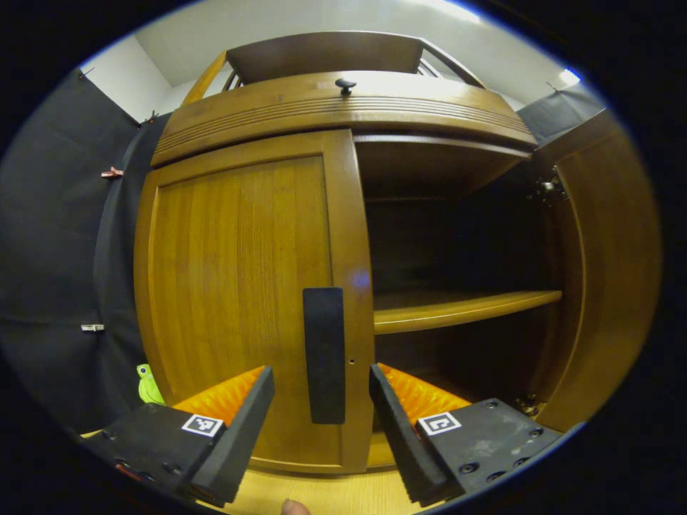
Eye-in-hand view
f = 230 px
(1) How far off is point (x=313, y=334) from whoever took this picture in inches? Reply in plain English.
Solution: 6.7 inches from the camera.
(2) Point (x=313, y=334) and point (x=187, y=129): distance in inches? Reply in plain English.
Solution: About 13.8 inches.
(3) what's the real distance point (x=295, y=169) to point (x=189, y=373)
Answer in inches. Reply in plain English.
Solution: It's about 11.8 inches.
